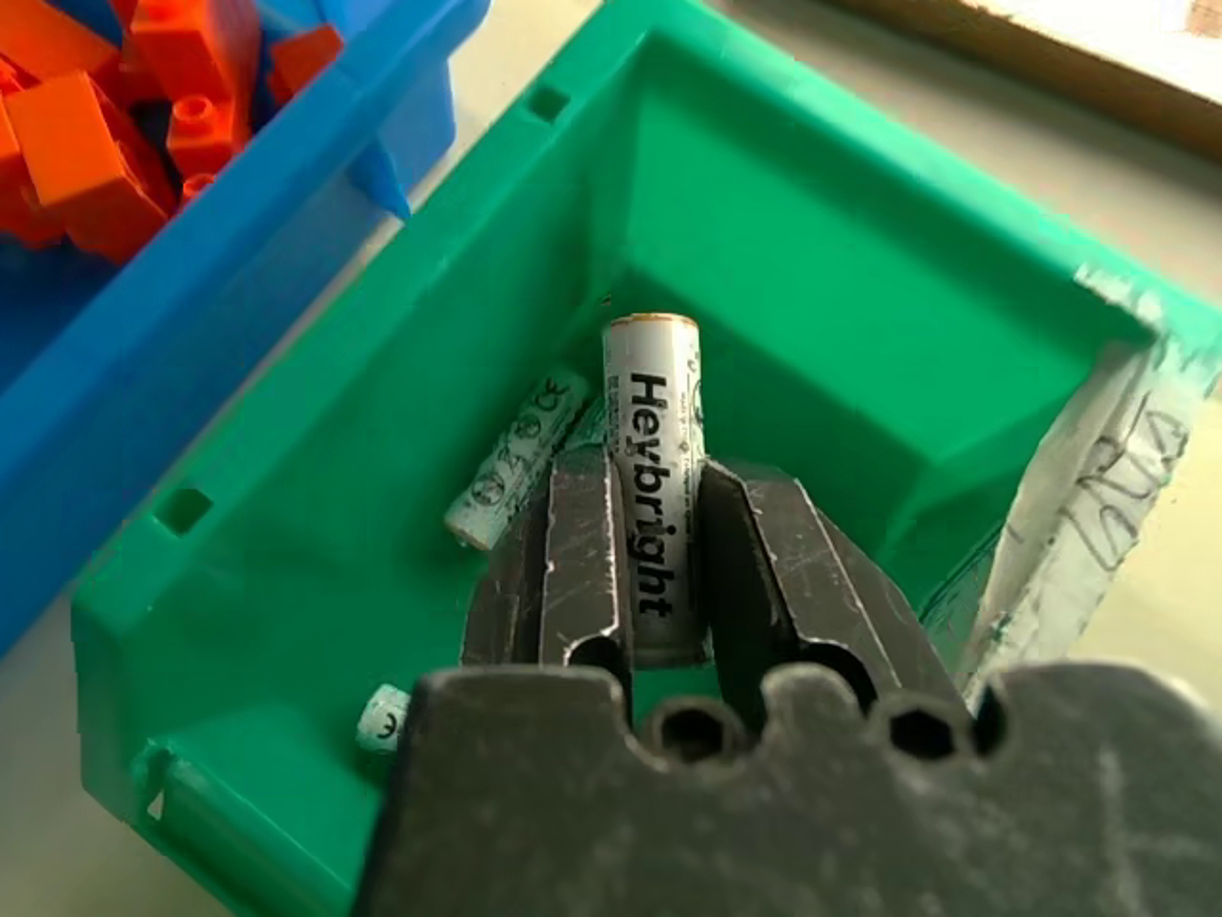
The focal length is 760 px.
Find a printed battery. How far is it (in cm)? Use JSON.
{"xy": [652, 352], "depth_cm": 10.4}
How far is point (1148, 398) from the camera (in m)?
0.118
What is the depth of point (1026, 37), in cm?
22.8
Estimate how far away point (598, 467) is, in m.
0.095
